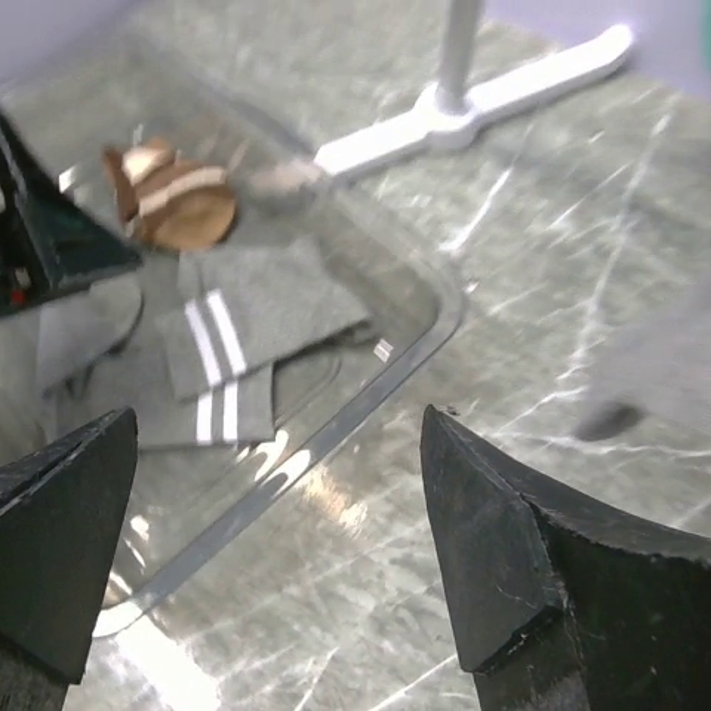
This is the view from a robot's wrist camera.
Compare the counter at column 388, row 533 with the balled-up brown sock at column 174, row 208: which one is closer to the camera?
counter
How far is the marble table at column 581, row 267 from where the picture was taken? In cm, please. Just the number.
45.3
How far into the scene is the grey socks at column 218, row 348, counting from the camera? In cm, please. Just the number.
43.5
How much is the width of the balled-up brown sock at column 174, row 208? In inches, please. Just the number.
3.9
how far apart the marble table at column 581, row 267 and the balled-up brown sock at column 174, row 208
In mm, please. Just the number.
333
